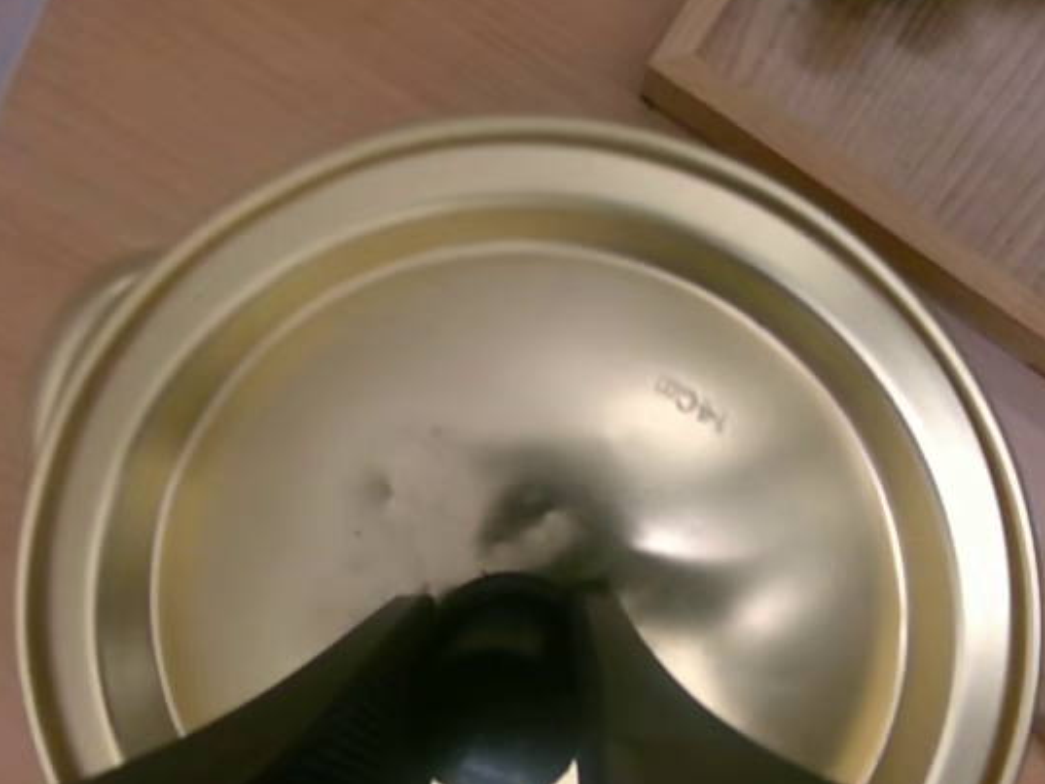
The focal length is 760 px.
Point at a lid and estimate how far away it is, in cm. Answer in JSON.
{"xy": [567, 351], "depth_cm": 13.9}
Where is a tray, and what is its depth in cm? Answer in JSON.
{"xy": [1007, 137], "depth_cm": 19.3}
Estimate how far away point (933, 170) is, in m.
0.194
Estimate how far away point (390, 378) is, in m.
0.140
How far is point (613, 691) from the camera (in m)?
0.086
